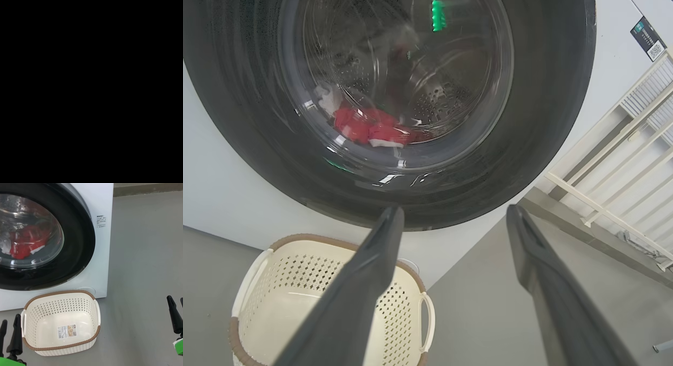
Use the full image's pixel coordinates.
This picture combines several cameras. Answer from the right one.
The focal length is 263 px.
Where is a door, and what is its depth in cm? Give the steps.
Pixel: (243, 90)
Endpoints: (204, 106), (580, 106)
Size in the image = 580 - 204 = 376 px
True size: about 48.5 cm
Depth = focal length * true size / size in the image = 263 * 48.5 / 376 = 33.9 cm
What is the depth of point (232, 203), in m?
0.443
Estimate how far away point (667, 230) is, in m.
2.006
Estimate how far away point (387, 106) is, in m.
0.451
